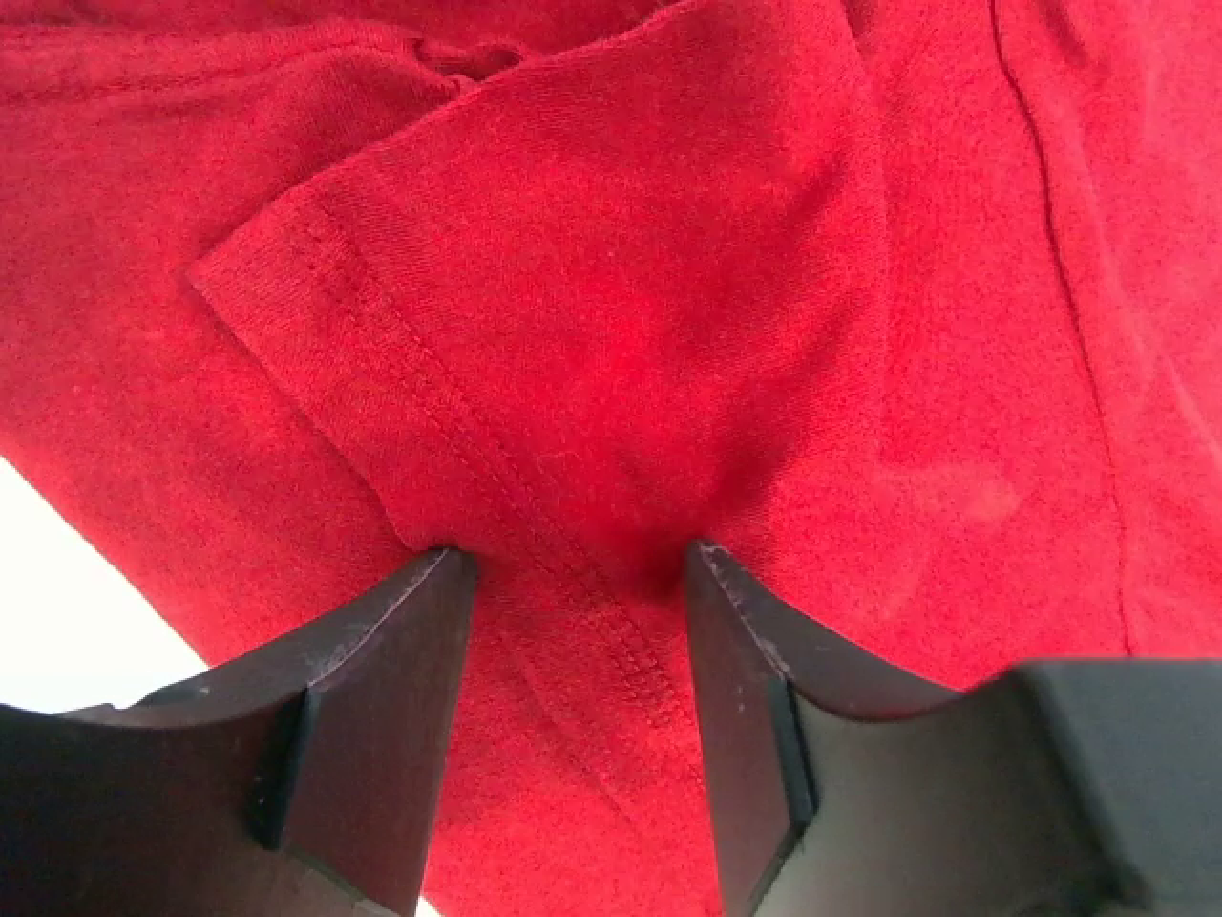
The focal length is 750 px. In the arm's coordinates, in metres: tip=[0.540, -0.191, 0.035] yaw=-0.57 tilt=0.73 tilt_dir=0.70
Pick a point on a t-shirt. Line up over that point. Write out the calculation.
T-shirt: pixel (631, 287)
Going straight down, the gripper lands at: (575, 555)
Error right in the picture ≈ 0.011 m
Error up in the picture ≈ 0.052 m
Picture right, in the arm's axes = (cos(yaw), sin(yaw)) = (cos(-0.57), sin(-0.57)) = (0.842, -0.540)
Picture up, in the arm's axes = (-sin(yaw), cos(yaw)) = (0.540, 0.842)
Move = error right · picture right + error up · picture up = 0.011 · (0.842, -0.540) + 0.052 · (0.540, 0.842) = (0.037, 0.038) m
Goal = tip + move = (0.540, -0.191) + (0.037, 0.038) = (0.577, -0.153) m
Length of the move = √(0.037² + 0.038²) = 0.053 m
Lined up before moving (within 0.02 m)? 0.053 ≥ 0.02, so no
